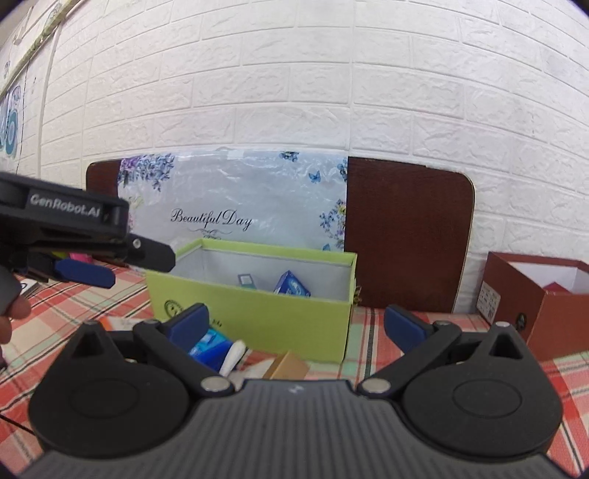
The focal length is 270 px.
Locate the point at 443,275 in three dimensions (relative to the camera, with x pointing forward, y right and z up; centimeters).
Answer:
(40.3, 24.4, -6.0)

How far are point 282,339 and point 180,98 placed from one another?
0.476 meters

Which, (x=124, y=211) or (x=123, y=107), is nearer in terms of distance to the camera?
(x=124, y=211)

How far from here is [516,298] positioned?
0.282 meters

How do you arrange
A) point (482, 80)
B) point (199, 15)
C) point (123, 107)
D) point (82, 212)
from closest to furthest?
point (82, 212), point (482, 80), point (199, 15), point (123, 107)

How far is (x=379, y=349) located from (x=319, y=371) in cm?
8.8

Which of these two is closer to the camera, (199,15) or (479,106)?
(479,106)

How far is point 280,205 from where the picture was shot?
439mm

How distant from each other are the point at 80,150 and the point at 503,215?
99.6 centimetres

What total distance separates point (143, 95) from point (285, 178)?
1.278 feet

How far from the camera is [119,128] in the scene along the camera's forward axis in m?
0.507

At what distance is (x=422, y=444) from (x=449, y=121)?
0.465m

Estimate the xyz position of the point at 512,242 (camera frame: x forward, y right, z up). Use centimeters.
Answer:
(38.3, 39.5, -0.5)

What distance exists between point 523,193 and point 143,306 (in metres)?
0.690

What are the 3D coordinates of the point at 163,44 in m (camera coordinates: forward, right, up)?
(0.436, -0.291, 0.428)

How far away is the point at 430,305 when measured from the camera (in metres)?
0.418

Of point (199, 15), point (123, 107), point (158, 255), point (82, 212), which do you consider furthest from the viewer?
point (123, 107)

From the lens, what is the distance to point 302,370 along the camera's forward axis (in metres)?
0.210

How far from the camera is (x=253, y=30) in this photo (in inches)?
15.59

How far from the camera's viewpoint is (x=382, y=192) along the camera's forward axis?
401 millimetres

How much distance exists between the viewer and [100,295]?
41.1cm

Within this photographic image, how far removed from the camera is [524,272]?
36.5cm

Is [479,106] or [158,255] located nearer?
[158,255]
